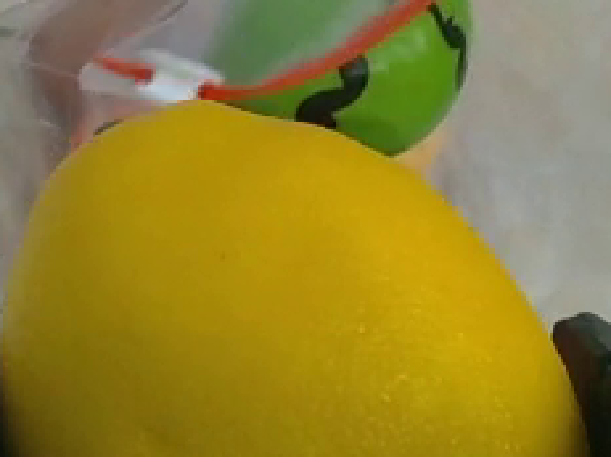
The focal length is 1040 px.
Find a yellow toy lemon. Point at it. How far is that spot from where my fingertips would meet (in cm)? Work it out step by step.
Where the fingertips would meet: pixel (303, 341), depth ≈ 14.9 cm
Yellow toy lemon: pixel (297, 455), depth ≈ 10.0 cm
Forward = object depth − fingertip depth = 10.0 − 14.9 = -4.9 cm
Right of the fingertips ≈ -0.1 cm
Down from the fingertips ≈ 0.5 cm
Distance = √(forward² + right² + down²) = √((-4.9)² + (-0.1)² + 0.5²) = 4.9 cm
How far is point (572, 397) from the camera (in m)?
0.118
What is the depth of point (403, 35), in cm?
29.4
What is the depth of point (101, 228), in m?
0.115
